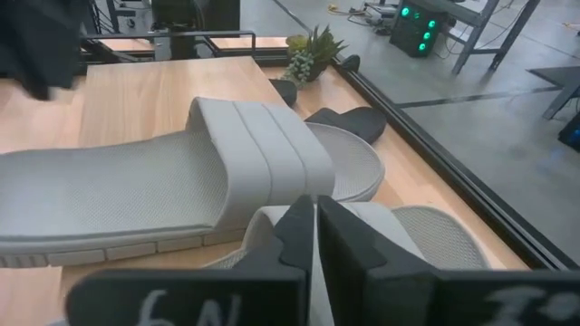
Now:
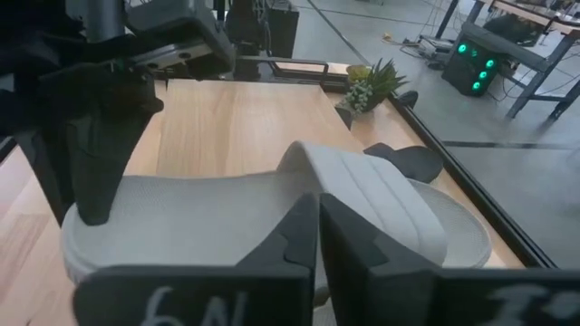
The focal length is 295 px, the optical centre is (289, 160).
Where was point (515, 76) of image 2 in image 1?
[455, 33]
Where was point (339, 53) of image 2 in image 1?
[288, 30]
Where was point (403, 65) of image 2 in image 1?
[351, 34]
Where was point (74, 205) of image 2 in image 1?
moved
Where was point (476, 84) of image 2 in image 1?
[421, 45]
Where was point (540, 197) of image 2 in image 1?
[488, 144]
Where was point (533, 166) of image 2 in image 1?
[479, 116]
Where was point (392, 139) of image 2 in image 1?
[338, 104]
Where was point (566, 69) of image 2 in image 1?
[498, 21]
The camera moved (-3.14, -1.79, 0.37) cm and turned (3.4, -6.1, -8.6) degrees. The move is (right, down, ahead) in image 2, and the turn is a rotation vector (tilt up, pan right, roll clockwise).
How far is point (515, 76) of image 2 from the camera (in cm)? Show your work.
Same point in image 1: (455, 33)
Lens distortion: small
Without the rotation = (455, 33) rotated by (-3.4, 6.1, 8.6) degrees = (512, 75)
Disparity in x = 512 - 515 = -3 px, too small to triangulate
Estimated depth ~ 314.8 cm
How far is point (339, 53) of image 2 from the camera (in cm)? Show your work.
Same point in image 1: (288, 30)
Lens distortion: small
Without the rotation = (288, 30) rotated by (-3.4, 6.1, 8.6) degrees = (337, 53)
Disparity in x = 337 - 339 = -2 px, too small to triangulate
Estimated depth ~ 332.2 cm
